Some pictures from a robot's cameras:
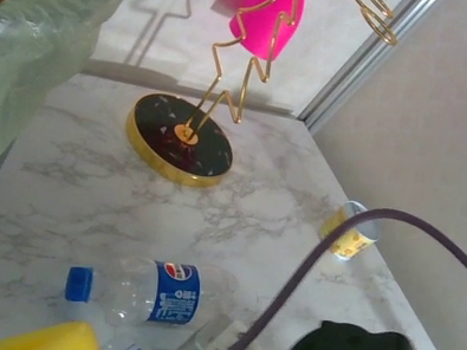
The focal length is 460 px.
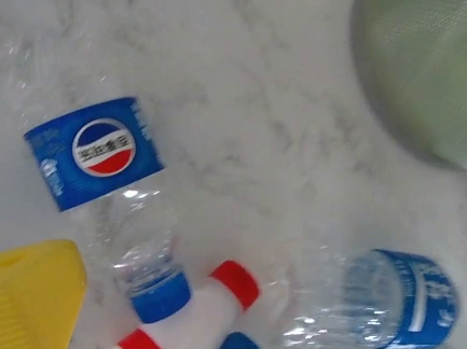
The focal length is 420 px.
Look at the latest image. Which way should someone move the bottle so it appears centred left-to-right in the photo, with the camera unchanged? left
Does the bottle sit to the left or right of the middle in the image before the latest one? left
